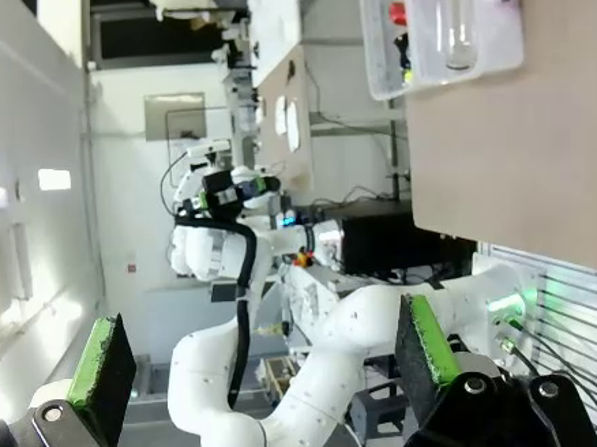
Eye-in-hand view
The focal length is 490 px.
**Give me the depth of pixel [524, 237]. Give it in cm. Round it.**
About 74 cm from the camera.

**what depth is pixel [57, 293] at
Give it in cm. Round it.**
Roughly 343 cm.

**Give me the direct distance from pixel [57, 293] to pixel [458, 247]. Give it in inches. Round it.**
I'd say 112 in.

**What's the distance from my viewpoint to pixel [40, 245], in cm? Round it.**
Estimated at 314 cm.

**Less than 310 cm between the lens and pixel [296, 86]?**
Yes

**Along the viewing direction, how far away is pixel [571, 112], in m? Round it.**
Roughly 0.60 m from the viewpoint.

